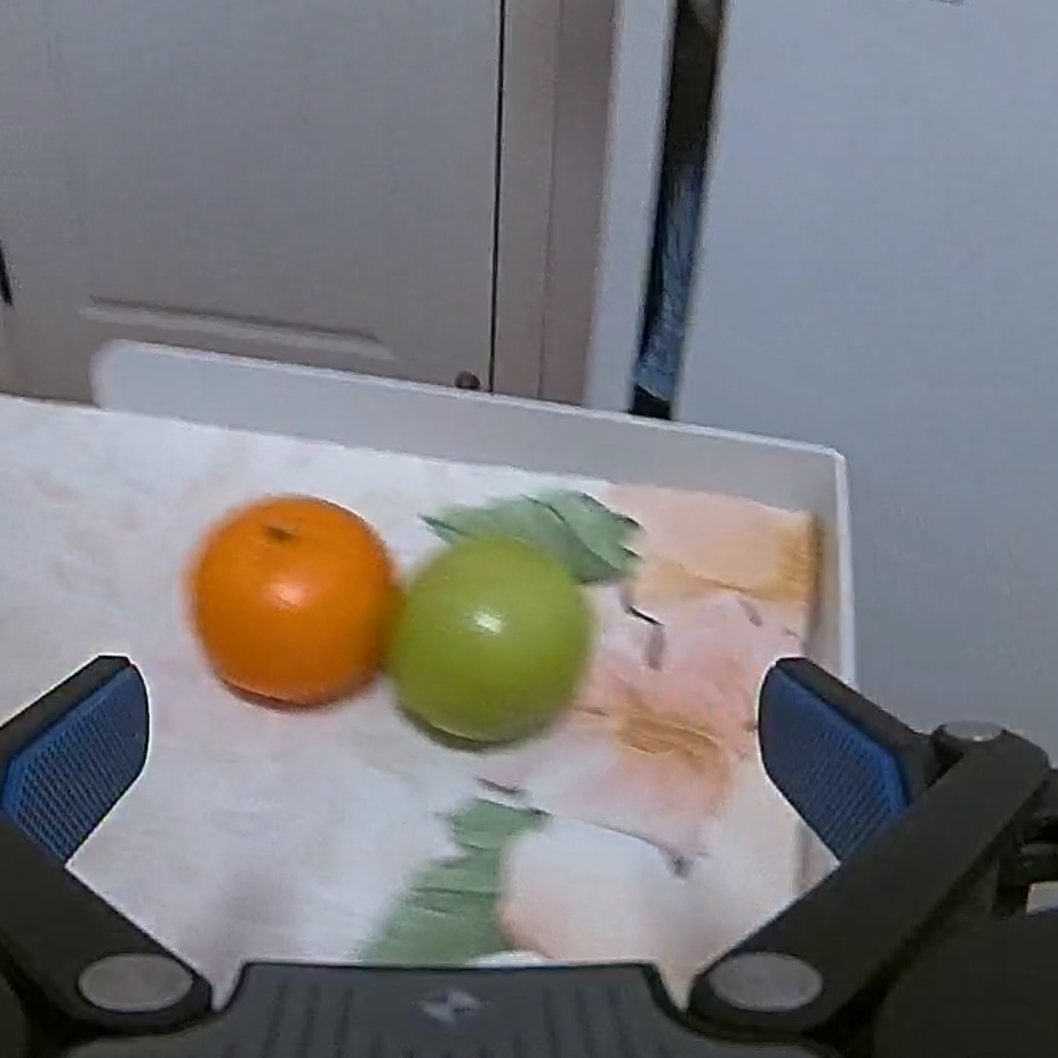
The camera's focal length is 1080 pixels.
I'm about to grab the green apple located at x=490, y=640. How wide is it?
2 inches, roughly.
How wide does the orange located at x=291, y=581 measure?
Somewhere near 2 inches.
